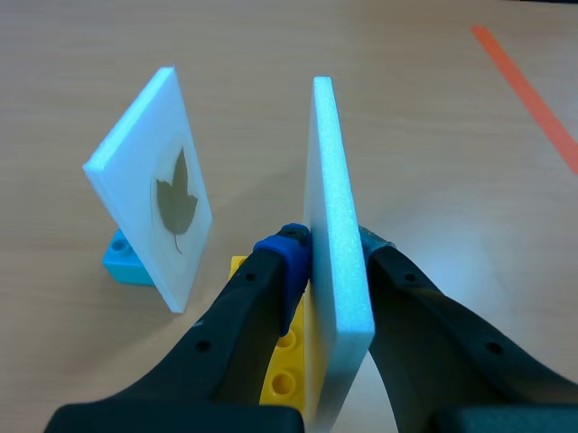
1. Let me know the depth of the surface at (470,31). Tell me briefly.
Close to 40.2 cm.
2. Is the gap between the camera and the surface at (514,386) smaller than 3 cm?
no
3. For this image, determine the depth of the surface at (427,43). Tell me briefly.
37.5 cm, roughly.
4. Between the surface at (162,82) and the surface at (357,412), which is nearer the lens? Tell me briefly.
Closer: the surface at (162,82)
